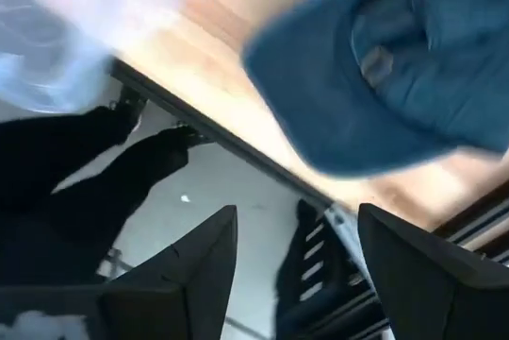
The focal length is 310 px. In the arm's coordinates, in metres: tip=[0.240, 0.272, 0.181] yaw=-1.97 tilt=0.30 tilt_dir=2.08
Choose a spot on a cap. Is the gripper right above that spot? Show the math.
Cap: pixel (418, 76)
Spot straight below the gripper: (328, 67)
Error right in the image ≈ 0.072 m
Error up in the image ≈ -0.001 m
Image right, in the arm's axes = (cos(yaw), sin(yaw)) = (cos(-1.97), sin(-1.97)) = (-0.389, -0.921)
Image up, in the arm's axes = (-sin(yaw), cos(yaw)) = (0.921, -0.389)
Move = error right · image right + error up · image up = 0.072 · (-0.389, -0.921) + (-0.001) · (0.921, -0.389) = (-0.029, -0.066) m
Goal = tip + move = (0.240, 0.272) + (-0.029, -0.066) = (0.211, 0.206) m
Length of the move = √((-0.029)² + (-0.066)²) = 0.072 m
Lined up (within 0.02 m)? 0.072 ≥ 0.02, so no
